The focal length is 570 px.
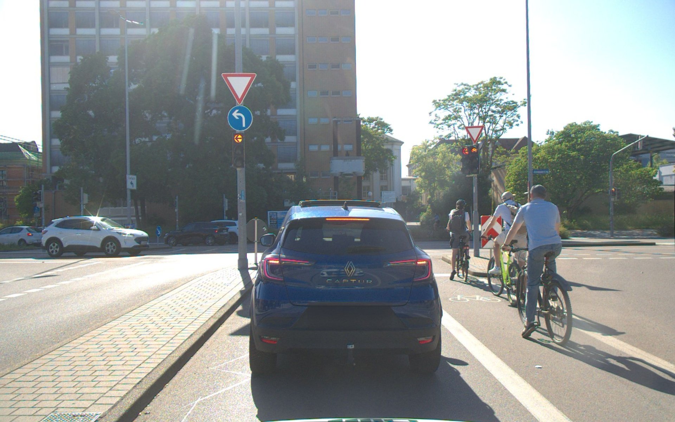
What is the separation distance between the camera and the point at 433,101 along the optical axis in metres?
68.5

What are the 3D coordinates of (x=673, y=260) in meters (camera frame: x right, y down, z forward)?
(9.19, 1.39, 15.78)

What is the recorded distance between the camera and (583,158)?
138ft

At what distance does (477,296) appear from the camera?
1015 cm

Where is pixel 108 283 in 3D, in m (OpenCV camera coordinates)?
(-5.24, 1.62, 12.67)

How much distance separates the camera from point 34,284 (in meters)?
13.2

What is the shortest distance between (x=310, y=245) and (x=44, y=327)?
4.71m

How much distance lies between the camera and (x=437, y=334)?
498cm

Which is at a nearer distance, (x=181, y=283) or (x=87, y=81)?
(x=181, y=283)

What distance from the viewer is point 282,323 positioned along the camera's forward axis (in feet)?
15.9

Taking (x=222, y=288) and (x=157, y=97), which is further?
(x=157, y=97)

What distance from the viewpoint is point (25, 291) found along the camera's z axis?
1198 cm

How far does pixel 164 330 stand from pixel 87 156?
49.8 m

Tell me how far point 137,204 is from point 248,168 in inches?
486

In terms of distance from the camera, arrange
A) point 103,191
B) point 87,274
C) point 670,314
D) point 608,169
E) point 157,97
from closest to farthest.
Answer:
point 670,314, point 87,274, point 608,169, point 157,97, point 103,191

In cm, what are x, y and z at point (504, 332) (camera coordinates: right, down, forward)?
(207, 152, 725)

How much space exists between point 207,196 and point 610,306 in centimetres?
4483

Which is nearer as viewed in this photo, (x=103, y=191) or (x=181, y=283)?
(x=181, y=283)

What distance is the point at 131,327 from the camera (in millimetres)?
6833

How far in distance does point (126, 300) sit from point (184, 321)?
10.2ft

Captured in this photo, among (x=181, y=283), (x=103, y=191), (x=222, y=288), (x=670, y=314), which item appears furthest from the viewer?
(x=103, y=191)

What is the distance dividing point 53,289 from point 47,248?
534 inches

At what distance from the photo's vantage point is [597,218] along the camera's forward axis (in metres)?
46.3
